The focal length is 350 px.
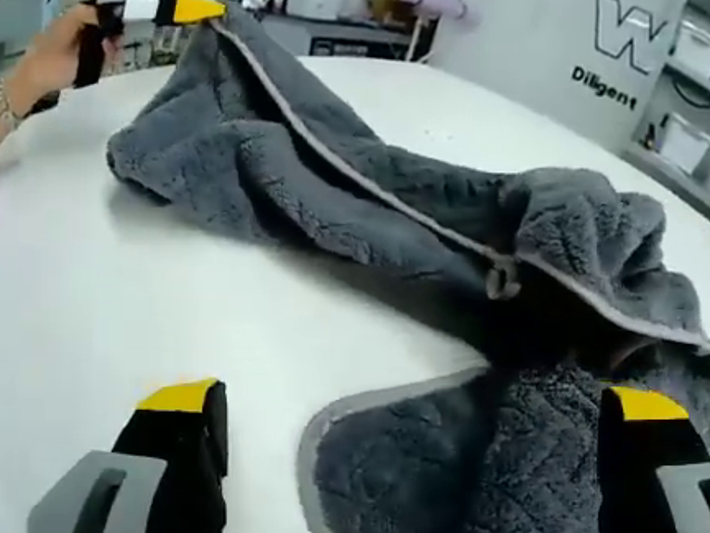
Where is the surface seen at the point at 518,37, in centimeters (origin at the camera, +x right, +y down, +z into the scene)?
(116.1, -169.2, 196.1)

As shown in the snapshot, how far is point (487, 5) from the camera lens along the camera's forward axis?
6.428 ft

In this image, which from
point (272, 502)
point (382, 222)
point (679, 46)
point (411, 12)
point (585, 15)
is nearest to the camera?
point (272, 502)

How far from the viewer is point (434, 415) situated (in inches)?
5.57

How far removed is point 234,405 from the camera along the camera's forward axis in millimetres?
138

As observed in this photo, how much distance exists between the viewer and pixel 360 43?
2.146m

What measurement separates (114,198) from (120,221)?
0.034m

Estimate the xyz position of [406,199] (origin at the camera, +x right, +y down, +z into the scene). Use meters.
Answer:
(0.031, -0.040, 0.206)

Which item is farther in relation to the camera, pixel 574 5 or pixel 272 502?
pixel 574 5

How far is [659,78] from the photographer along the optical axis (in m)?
1.393

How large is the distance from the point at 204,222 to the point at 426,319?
0.513 ft

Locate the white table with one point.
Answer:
(58, 315)

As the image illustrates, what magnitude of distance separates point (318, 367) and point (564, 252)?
0.416 ft

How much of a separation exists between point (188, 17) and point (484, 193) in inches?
11.11

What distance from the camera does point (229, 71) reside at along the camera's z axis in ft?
0.805

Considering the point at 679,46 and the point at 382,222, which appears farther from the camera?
the point at 679,46

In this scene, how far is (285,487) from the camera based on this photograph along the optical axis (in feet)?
0.379

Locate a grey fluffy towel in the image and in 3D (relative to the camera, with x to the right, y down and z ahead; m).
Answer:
[405,232], at (0.027, -0.018, 0.188)

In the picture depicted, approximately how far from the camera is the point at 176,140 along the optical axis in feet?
0.749
